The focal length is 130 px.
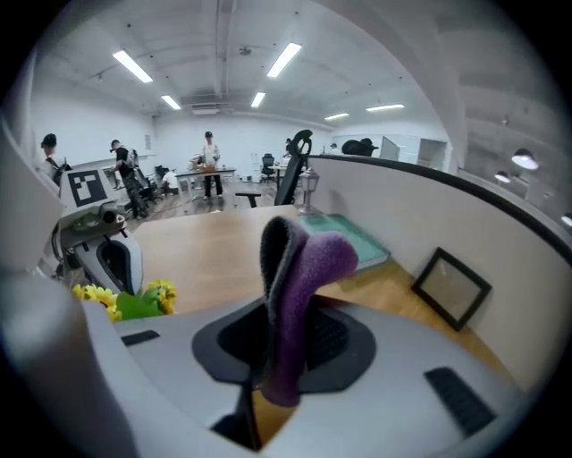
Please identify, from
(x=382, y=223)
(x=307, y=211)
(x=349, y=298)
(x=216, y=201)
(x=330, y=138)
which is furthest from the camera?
(x=330, y=138)

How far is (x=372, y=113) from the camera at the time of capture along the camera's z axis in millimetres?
3311

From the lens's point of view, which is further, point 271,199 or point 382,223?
point 271,199

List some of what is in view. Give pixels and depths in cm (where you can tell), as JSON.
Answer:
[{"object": "plant", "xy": [134, 301]}, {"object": "cloth", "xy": [304, 267], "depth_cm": 8.0}]

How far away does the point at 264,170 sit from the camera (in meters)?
4.886

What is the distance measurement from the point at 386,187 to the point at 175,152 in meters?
6.096

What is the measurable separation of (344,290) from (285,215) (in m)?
0.376

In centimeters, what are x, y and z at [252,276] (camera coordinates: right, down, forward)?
(-7.0, 10.6, 26.5)

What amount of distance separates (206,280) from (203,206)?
10.098 feet

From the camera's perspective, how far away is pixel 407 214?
267 mm

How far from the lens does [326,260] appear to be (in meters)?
0.080

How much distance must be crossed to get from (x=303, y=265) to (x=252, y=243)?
12.01 inches

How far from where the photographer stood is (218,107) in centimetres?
359.0

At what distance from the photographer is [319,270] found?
0.078 m

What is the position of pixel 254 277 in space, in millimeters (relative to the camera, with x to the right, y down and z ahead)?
(-66, 107, 263)

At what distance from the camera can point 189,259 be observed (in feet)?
0.934

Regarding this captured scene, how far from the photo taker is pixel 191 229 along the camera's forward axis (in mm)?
406

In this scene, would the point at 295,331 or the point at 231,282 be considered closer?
the point at 295,331
